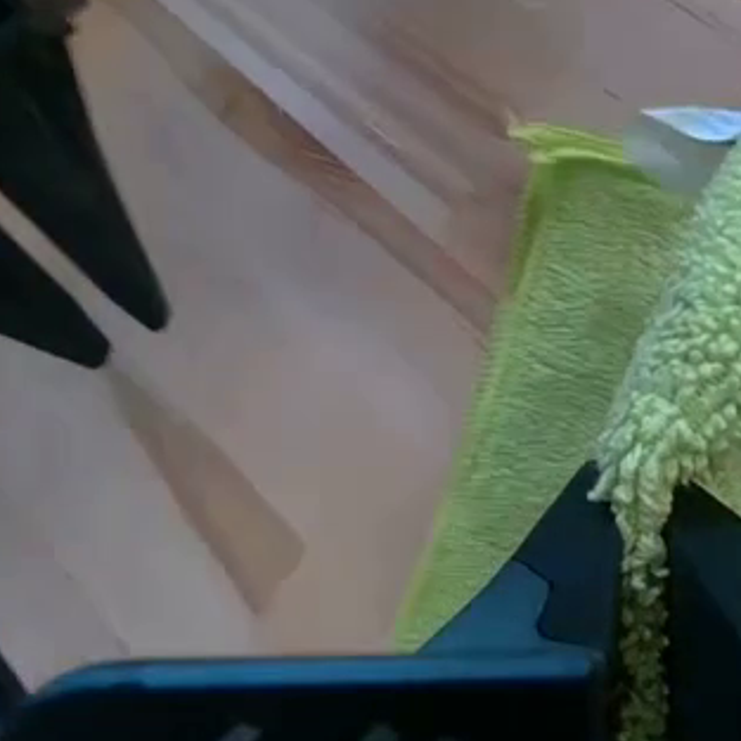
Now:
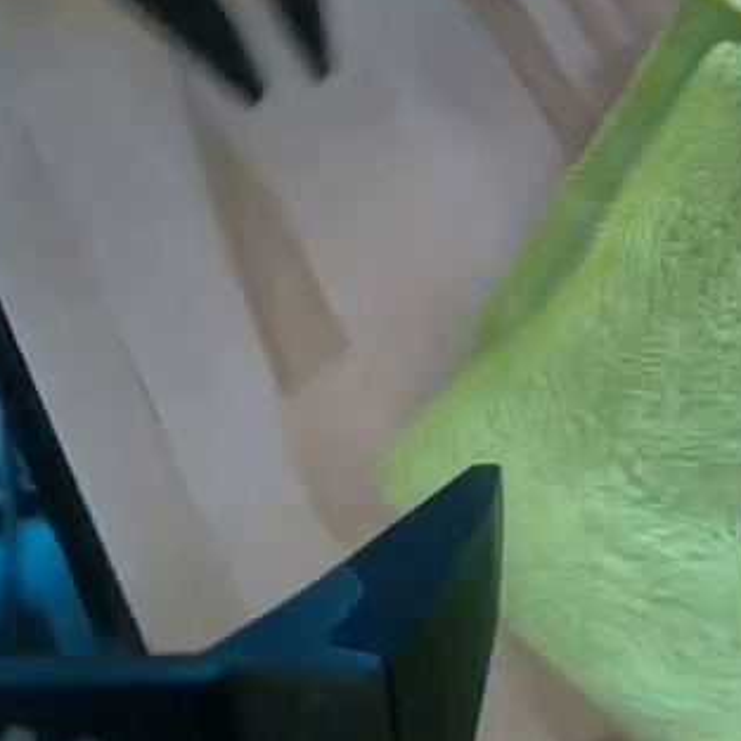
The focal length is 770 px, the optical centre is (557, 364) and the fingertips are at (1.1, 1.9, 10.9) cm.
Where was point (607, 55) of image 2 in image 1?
[454, 203]
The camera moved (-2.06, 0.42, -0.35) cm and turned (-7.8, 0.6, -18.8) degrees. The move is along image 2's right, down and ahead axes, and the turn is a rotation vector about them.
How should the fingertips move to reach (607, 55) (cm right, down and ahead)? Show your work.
In image 1: (454, 203)
Lens distortion: small
Corrected for the turn = (454, 203) rotated by (7.8, -0.6, 18.8) degrees = (519, 64)
Disparity in x = 519 - 607 = -88 px
Pixels from centre = 519 - 557 = -38 px
Depth = (focal length * move right - pixels from centre * move ahead) / disparity = (770 * (-2.06) - (-38) * (-0.35)) / (-88) = (-1586.2 - 13.3) / (-88) = -1599.5 / (-88) = 18.2 cm
Right of the camera = (x - centre x) * depth / focal length = (607 - 557) * 18.2 / 770 = 1.2 cm
Down from the camera = (y - centre y) * depth / focal length = (55 - 364) * 18.2 / 770 = -7.3 cm
Offset = (right, down, depth) - fingertips = (1.2, -7.3, 18.2) - (1.1, 1.9, 10.9) = (0.1, -9.2, 7.3) cm
If I closed now, would that point be between the fingertips? no
